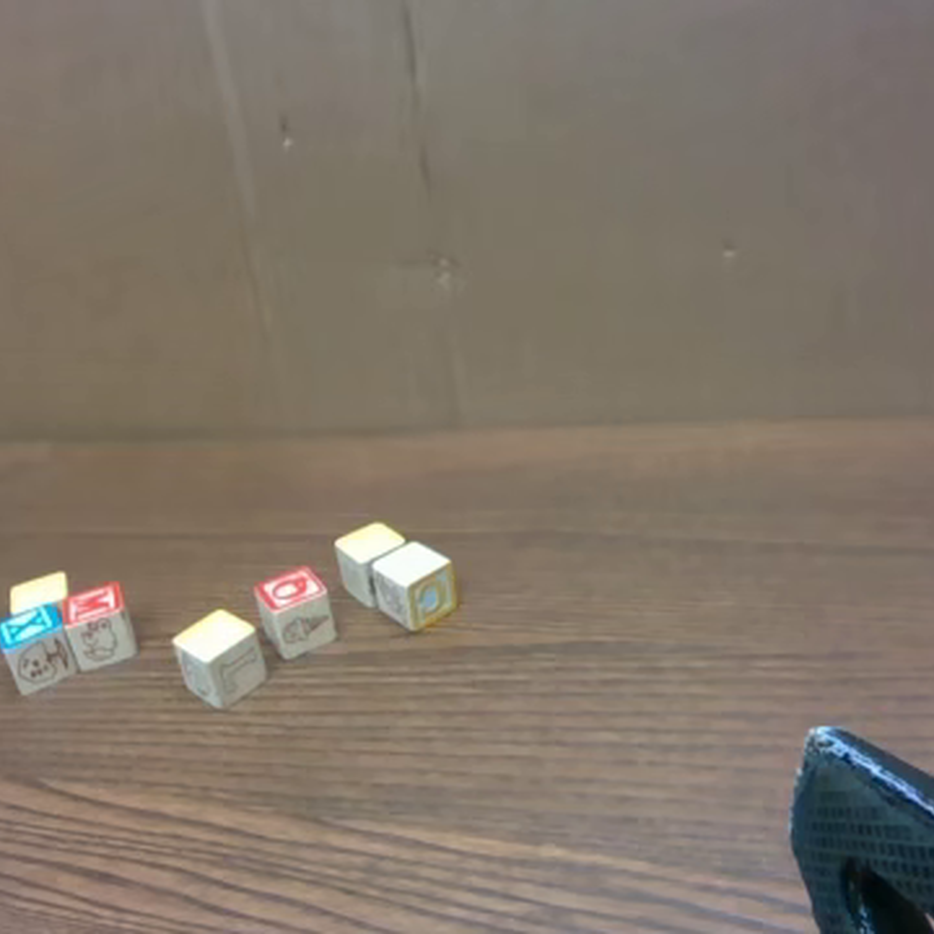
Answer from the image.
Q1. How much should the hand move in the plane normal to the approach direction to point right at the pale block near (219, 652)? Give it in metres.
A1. 0.077m left; 0.169m down

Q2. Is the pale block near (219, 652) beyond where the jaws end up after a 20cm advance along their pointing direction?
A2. Yes

